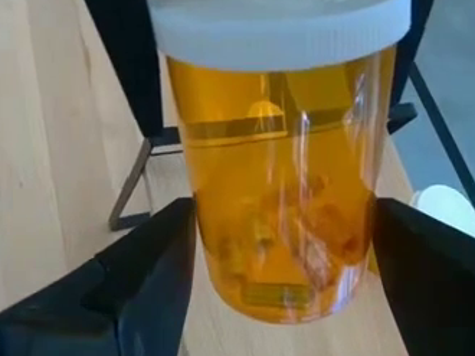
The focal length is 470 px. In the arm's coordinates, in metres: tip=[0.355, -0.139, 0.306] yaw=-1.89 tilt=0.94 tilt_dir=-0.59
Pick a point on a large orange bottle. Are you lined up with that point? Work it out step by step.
Large orange bottle: pixel (284, 170)
Spot straight below the gripper: (285, 226)
Gap right in the image ~ -0.012 m
Gap up in the image ~ -0.001 m
Image right, in the arm's axes = (cos(yaw), sin(yaw)) = (cos(-1.89), sin(-1.89)) = (-0.314, -0.949)
Image up, in the arm's axes = (-sin(yaw), cos(yaw)) = (0.949, -0.314)
Move = gap right * image right + gap up * image up = -0.012 * (-0.314, -0.949) + (-0.001) * (0.949, -0.314) = (0.003, 0.012) m
Target = tip + move = (0.355, -0.139) + (0.003, 0.012) = (0.358, -0.127) m
Distance to move = sqrt(0.003**2 + 0.012**2) = 0.012 m
Lined up (within 0.02 m)? 0.012 < 0.02, so yes
